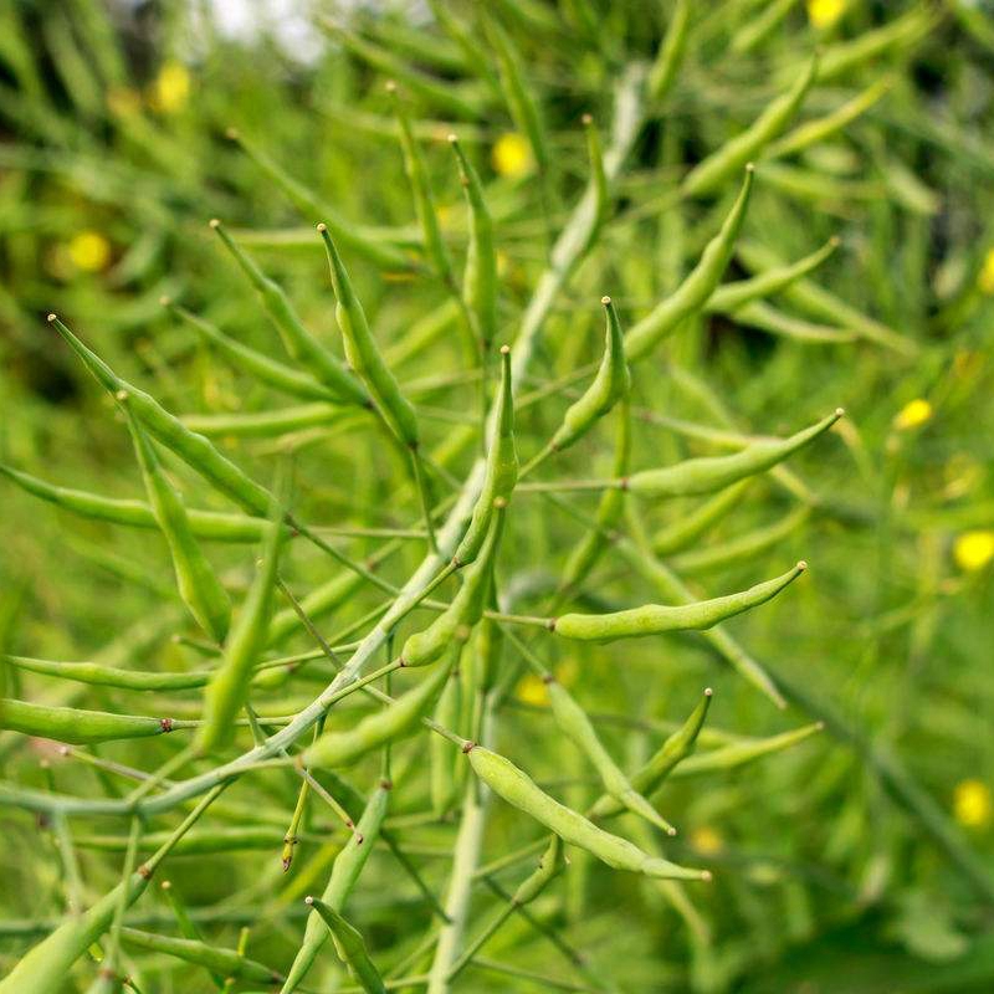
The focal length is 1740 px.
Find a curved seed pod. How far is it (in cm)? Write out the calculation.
Position in the image: (242, 647)
Opposite edges: (210, 749), (277, 501)
Size in pixels = √((277 - 210)² + (749 - 501)²) = 257 px
Physical size ≈ 4.2 cm
Distance = focal length · physical size / size in pixels = 1740 · 4.2 / 257 = 28.4 cm
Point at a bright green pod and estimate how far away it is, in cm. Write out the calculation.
Position in the image: (671, 613)
Opposite edges: (552, 630), (805, 568)
Size in pixels = √((805 - 552)² + (630 - 568)²) = 260 px
Physical size ≈ 5.0 cm
Distance = focal length · physical size / size in pixels = 1740 · 5.0 / 260 = 33.5 cm
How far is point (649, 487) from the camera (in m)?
0.395
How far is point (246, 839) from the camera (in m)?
0.399
